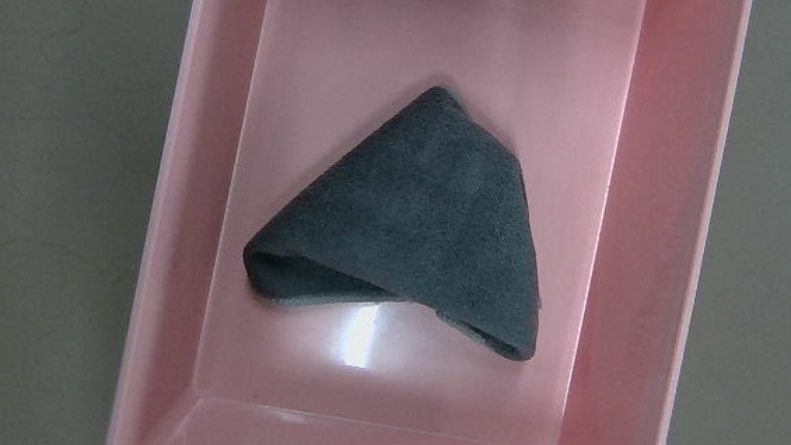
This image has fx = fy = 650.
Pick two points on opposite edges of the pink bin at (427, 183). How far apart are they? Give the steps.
True size: about 24.5 cm
Edge pixels: (169, 133), (704, 238)
Size in the image = sqrt((704 - 169)^2 + (238 - 133)^2) = 545 px
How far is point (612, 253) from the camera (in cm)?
38.3
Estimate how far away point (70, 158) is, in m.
0.38
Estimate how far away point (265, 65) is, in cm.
38.3
